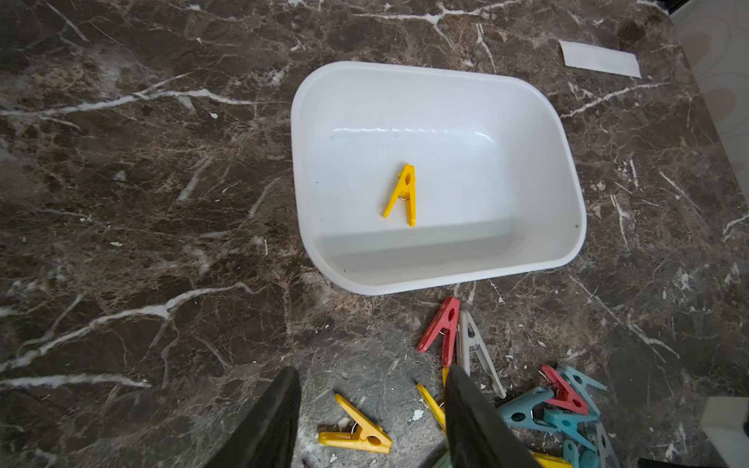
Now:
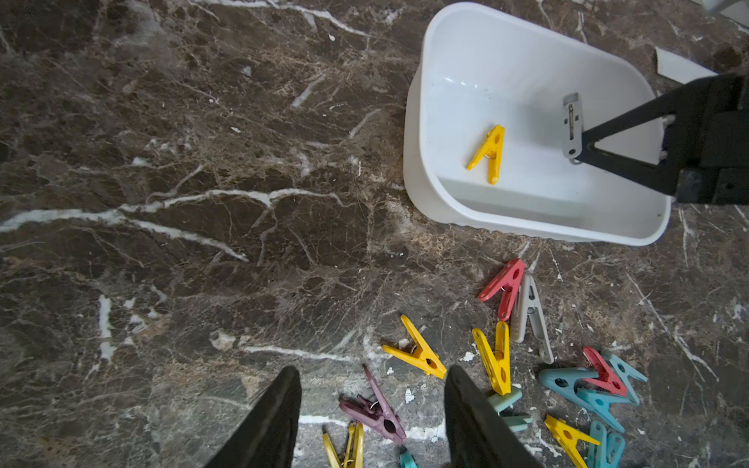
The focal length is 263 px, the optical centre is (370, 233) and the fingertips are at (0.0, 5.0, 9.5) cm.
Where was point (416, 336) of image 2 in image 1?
[354, 415]
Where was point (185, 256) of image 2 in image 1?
[74, 402]
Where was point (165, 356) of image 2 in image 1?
out of view
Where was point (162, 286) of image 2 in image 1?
[49, 446]
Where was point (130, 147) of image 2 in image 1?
out of view
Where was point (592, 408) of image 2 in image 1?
[558, 430]
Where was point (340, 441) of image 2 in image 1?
out of view
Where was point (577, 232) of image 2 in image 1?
[498, 272]
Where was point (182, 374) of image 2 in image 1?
out of view
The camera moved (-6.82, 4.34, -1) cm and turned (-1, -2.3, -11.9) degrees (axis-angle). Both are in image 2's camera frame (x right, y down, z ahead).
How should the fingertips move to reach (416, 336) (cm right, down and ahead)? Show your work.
Same point in image 1: (354, 415)
Lens distortion: small
Corrected for the turn = (354, 415) rotated by (1, 2.3, 11.9) degrees = (329, 402)
Parallax in x = 329 - 416 = -87 px
Pixels from centre = 329 - 370 = -41 px
Depth = (focal length · move right - pixels from centre · move ahead) / parallax = (263 · (-6.82) - (-41) · (-1)) / (-87) = (-1793.66 - 41) / (-87) = -1834.66 / (-87) = 21.1 cm
Right of the camera ≈ 3.6 cm
Down from the camera ≈ 7.7 cm
Offset = (right, down, depth) - fingertips = (3.6, 7.7, 21.1) - (0.0, 5.0, 9.5) = (3.6, 2.7, 11.6) cm
Between the fingers? no
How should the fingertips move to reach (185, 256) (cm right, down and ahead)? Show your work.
Same point in image 1: (74, 402)
Lens distortion: small
Corrected for the turn = (74, 402) rotated by (1, 2.3, 11.9) degrees = (73, 328)
Parallax in x = 73 - 185 = -112 px
Pixels from centre = 73 - 370 = -297 px
Depth = (focal length · move right - pixels from centre · move ahead) / parallax = (263 · (-6.82) - (-297) · (-1)) / (-112) = (-1793.66 - 297) / (-112) = -2090.66 / (-112) = 18.7 cm
Right of the camera = (x - centre x) · depth / focal length = (185 - 370) · 18.7 / 263 = -13.2 cm
Down from the camera = (y - centre y) · depth / focal length = (256 - 233) · 18.7 / 263 = 1.6 cm
Offset = (right, down, depth) - fingertips = (-13.2, 1.6, 18.7) - (0.0, 5.0, 9.5) = (-13.2, -3.4, 9.2) cm
Between the fingers? no
